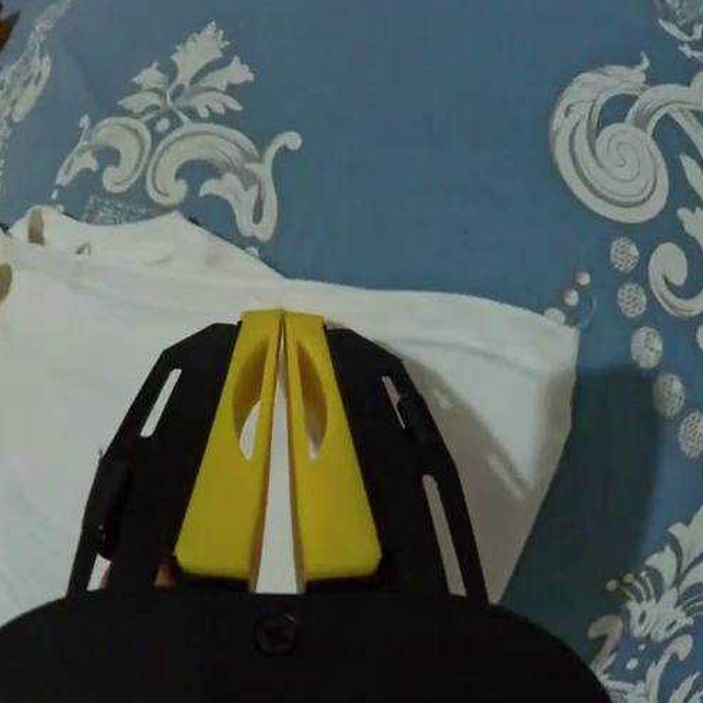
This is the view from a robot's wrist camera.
What's the depth to the point at <534, 139>? -> 262 mm
what depth is the point at <519, 299> at -> 257 mm
Guess how far the point at <486, 443> is from the lens. -> 245 mm
Please report the distance between the lens and the point at <420, 2>. -> 292 mm
From where the camera sits, does the point at <617, 199> lie nearer than the point at <23, 322>? -> Yep
please estimate depth for the point at <584, 524> -> 229 mm
Based on this photo, what's the distance between the point at <420, 2> and the point at <617, 199>? -> 254 mm
